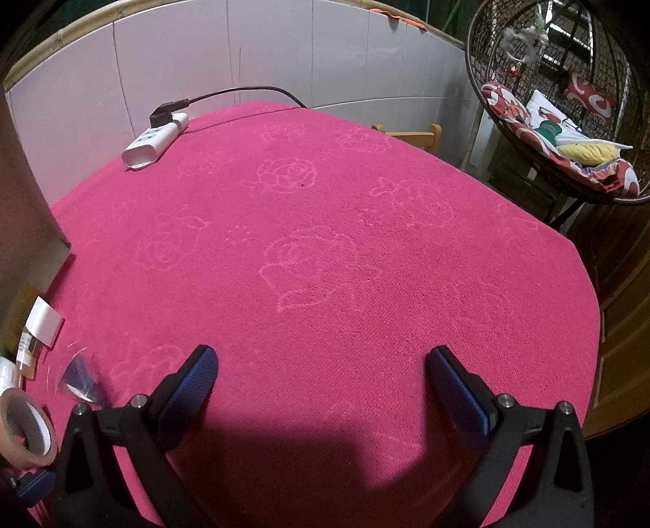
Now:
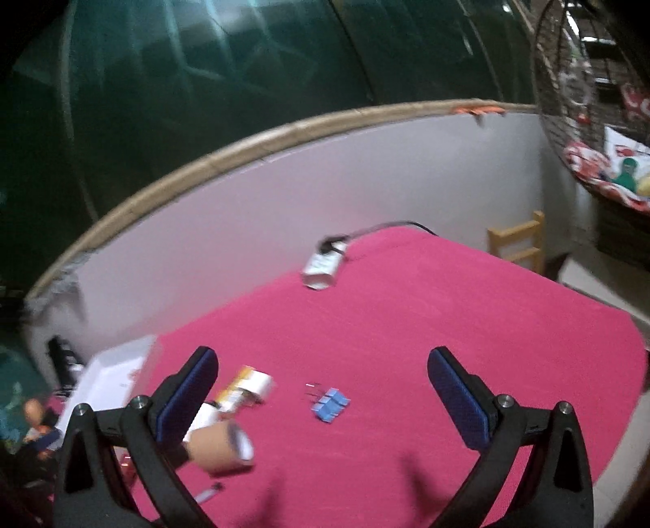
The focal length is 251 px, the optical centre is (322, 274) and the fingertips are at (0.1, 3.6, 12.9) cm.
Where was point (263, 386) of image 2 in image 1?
[40, 324]
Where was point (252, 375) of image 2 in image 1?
[33, 308]
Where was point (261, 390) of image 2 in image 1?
[38, 329]
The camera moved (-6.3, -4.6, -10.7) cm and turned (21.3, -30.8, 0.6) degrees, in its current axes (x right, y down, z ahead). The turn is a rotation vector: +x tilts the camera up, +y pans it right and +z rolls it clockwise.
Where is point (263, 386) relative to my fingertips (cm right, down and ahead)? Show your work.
Match in image 1: (40, 324)
Lens distortion: too large to triangulate
Depth ≈ 26.0 cm
Right of the camera ≈ -6.8 cm
Down from the camera ≈ 12.9 cm
Offset = (right, down, depth) − fingertips = (-6.8, 12.9, 26.0) − (0.1, 3.6, 12.9) = (-6.9, 9.3, 13.1) cm
Between the fingers? no
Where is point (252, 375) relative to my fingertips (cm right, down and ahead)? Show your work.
Match in image 1: (33, 308)
Lens distortion: too large to triangulate
Depth ≈ 27.7 cm
Right of the camera ≈ -8.5 cm
Down from the camera ≈ 12.3 cm
Offset = (right, down, depth) − fingertips = (-8.5, 12.3, 27.7) − (0.1, 3.6, 12.9) = (-8.6, 8.7, 14.8) cm
Between the fingers? no
